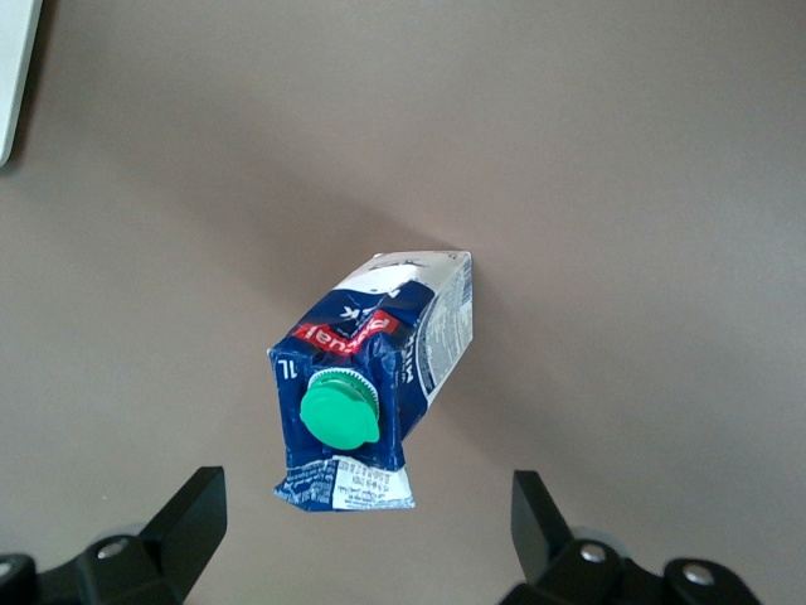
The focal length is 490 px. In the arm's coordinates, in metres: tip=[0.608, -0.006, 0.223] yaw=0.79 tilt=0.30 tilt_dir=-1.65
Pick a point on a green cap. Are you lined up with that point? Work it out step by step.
Green cap: pixel (340, 402)
Where the gripper would land: (396, 431)
Error right in the image ≈ -0.020 m
Error up in the image ≈ 0.015 m
Image right, in the arm's axes = (cos(yaw), sin(yaw)) = (cos(0.79), sin(0.79)) = (0.704, 0.710)
Image up, in the arm's axes = (-sin(yaw), cos(yaw)) = (-0.710, 0.704)
Move = error right · image right + error up · image up = -0.020 · (0.704, 0.710) + 0.015 · (-0.710, 0.704) = (-0.025, -0.004) m
New position = tip + move = (0.608, -0.006) + (-0.025, -0.004) = (0.583, -0.010) m
Distance to move = √((-0.025)² + (-0.004)²) = 0.025 m
Lined up (within 0.02 m)? 0.025 ≥ 0.02, so no
